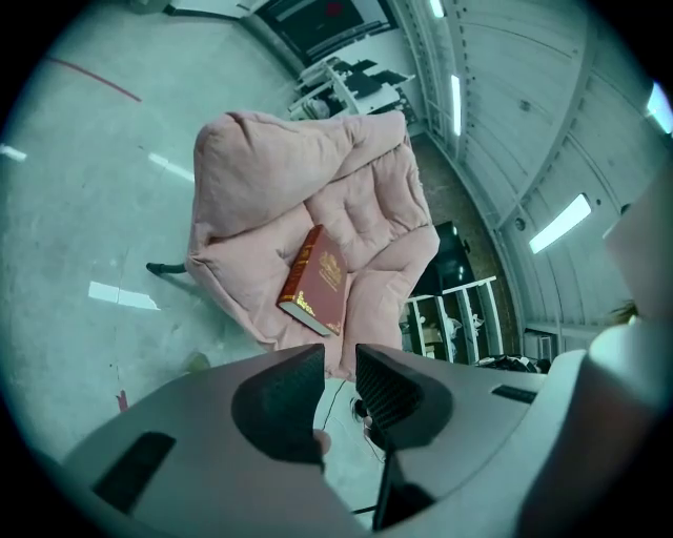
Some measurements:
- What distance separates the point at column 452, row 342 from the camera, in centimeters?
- 205.7 centimeters
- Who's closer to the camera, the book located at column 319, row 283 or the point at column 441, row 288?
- the book located at column 319, row 283
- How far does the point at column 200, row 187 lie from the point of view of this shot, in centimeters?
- 12.7 centimeters
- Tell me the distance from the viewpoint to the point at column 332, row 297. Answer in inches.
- 15.3 inches
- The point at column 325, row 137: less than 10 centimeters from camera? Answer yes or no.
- no
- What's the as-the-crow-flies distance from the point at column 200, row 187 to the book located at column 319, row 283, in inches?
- 11.1 inches
